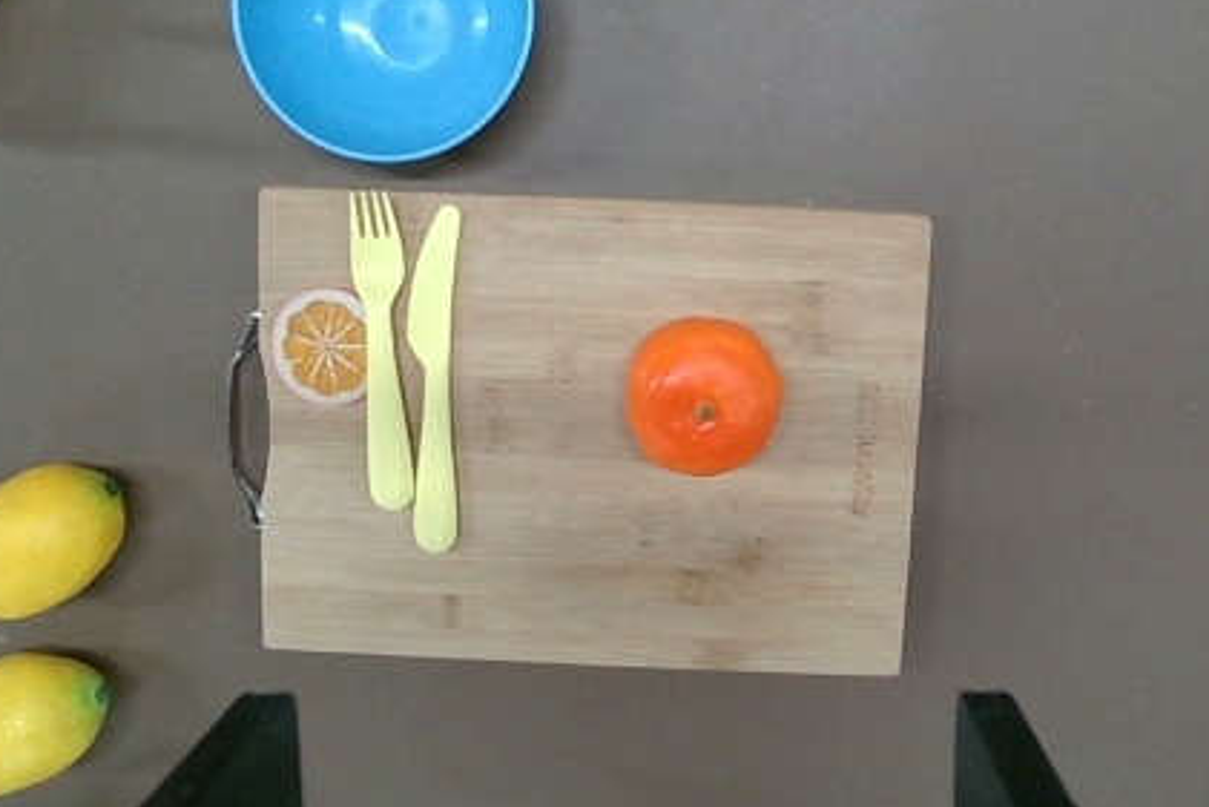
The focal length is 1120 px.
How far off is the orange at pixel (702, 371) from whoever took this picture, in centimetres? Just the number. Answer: 49.8
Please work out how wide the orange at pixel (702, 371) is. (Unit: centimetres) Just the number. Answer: 6.9
